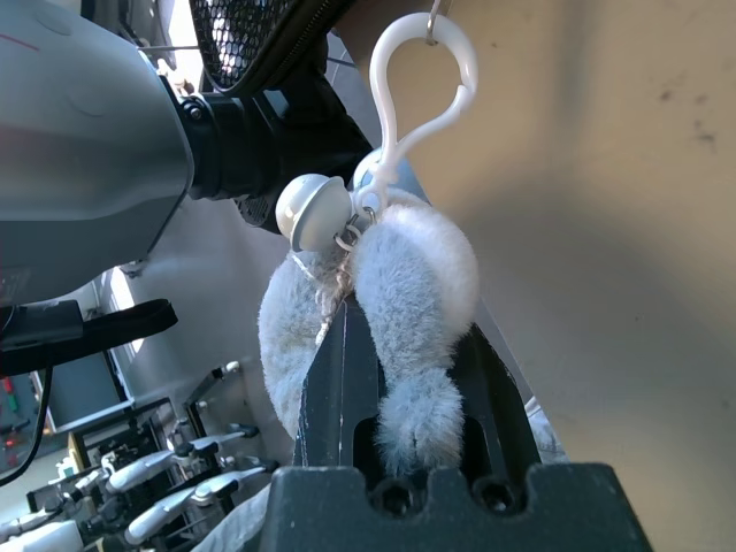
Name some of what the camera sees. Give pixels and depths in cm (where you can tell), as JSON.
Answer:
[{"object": "small fluffy grey-white plush charm", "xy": [403, 299], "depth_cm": 9.5}, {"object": "white plastic clip", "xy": [420, 81]}]

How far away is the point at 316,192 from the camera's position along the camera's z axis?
0.361ft

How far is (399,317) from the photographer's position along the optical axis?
93 millimetres

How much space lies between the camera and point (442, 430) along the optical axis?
7.6 cm

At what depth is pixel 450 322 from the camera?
0.308 feet

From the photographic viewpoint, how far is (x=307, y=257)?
0.12m

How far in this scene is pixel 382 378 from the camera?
3.40 inches

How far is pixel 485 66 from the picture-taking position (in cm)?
12.5
